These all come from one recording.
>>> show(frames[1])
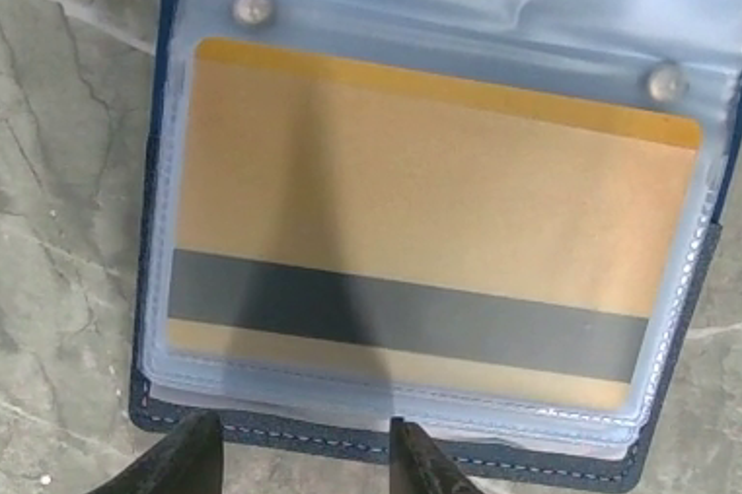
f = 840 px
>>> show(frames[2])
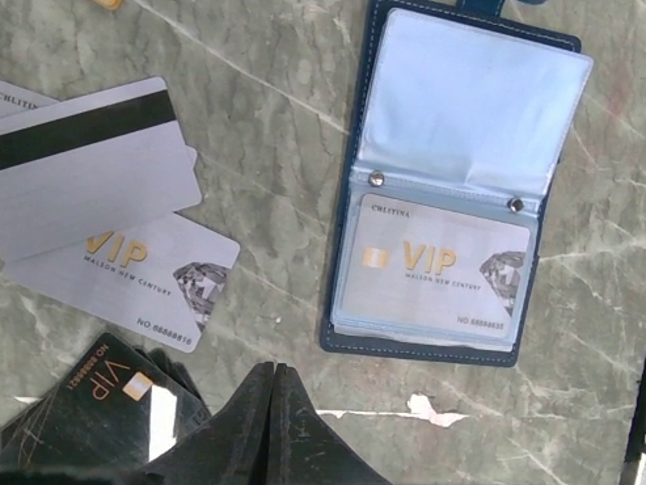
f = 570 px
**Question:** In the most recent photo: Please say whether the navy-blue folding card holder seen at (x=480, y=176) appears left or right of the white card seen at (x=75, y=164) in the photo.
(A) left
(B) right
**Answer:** (B) right

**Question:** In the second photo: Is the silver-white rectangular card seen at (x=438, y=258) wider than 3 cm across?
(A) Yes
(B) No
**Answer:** (A) Yes

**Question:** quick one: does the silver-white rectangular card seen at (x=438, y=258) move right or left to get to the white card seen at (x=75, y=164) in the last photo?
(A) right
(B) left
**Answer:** (B) left

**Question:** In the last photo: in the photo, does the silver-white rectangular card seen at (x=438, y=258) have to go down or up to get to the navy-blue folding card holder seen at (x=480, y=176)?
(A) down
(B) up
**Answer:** (B) up

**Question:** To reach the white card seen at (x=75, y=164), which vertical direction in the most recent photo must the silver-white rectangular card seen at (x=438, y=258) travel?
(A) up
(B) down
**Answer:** (A) up

